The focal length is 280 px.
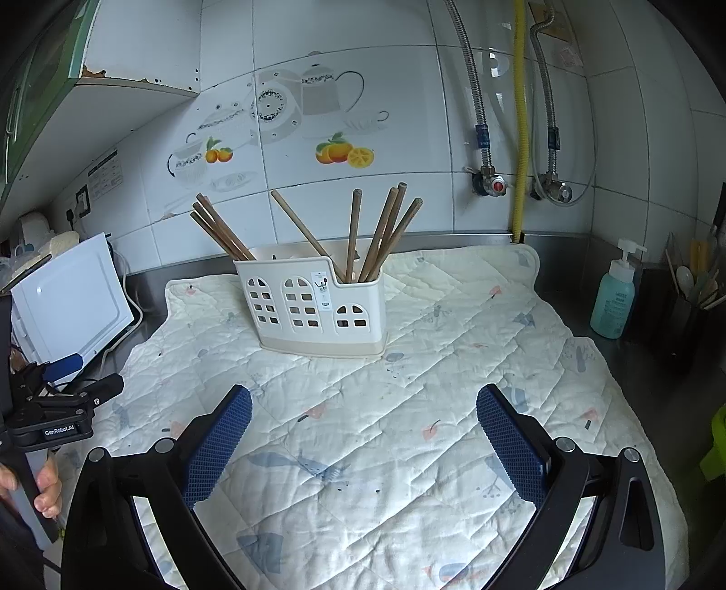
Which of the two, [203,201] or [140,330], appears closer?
[203,201]

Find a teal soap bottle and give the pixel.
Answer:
(614, 294)

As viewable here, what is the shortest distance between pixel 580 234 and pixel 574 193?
86mm

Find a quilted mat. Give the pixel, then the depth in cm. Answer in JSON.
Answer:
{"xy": [408, 408], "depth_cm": 27.9}

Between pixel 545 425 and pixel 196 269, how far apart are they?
652 millimetres

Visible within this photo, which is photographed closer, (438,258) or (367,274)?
(367,274)

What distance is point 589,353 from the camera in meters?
0.281

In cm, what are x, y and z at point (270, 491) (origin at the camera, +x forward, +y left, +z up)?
(20.2, 8.3, -16.4)

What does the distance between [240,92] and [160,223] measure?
0.341 meters

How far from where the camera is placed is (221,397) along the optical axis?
31.3cm

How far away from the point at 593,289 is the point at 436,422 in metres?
0.460

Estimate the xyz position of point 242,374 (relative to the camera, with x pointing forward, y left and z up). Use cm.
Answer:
(35.4, 16.5, -9.0)

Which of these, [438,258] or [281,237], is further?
[281,237]

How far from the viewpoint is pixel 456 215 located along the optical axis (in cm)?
46.1

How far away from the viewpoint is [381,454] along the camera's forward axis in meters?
0.233

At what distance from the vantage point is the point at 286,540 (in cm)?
15.9

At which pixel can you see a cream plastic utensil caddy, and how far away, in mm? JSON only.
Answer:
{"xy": [312, 304], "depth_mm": 342}

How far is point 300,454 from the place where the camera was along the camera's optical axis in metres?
0.240

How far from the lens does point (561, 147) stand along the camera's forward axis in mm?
363

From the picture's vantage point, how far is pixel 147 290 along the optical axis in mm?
569
